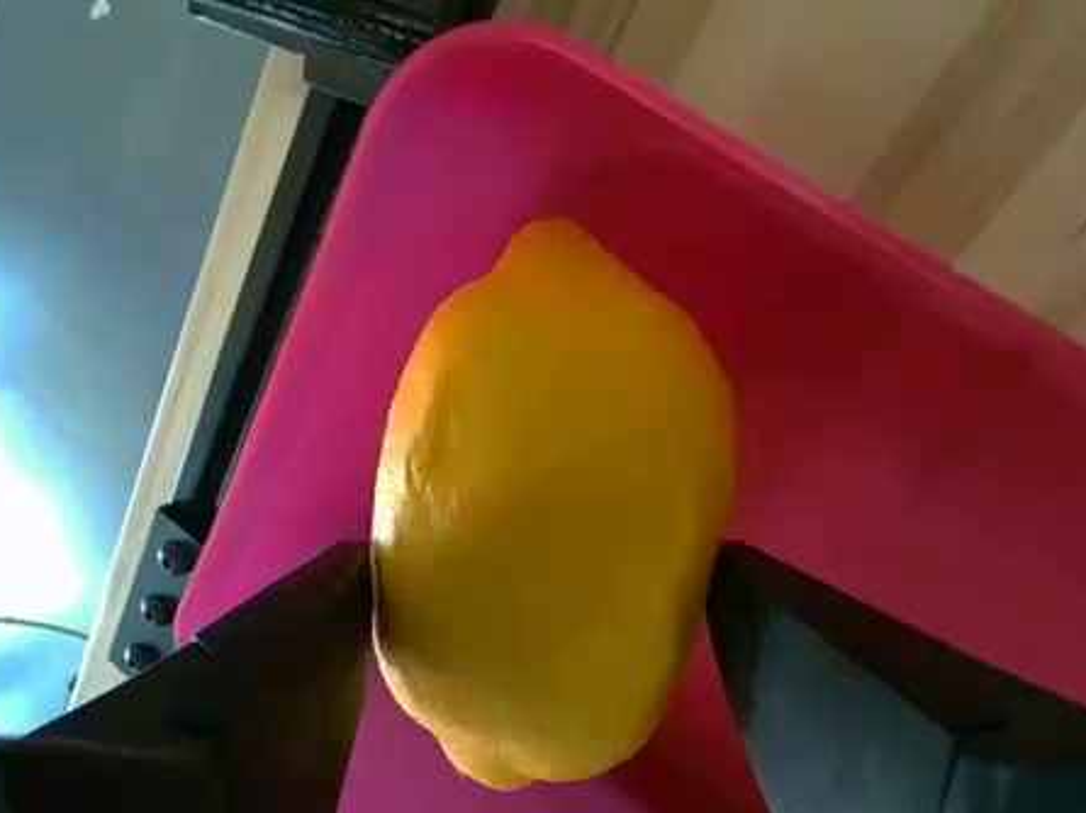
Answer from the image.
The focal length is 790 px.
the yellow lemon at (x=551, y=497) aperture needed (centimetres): 4.1
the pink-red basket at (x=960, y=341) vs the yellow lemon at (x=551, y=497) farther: pink-red basket
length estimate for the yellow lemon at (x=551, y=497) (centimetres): 6.7
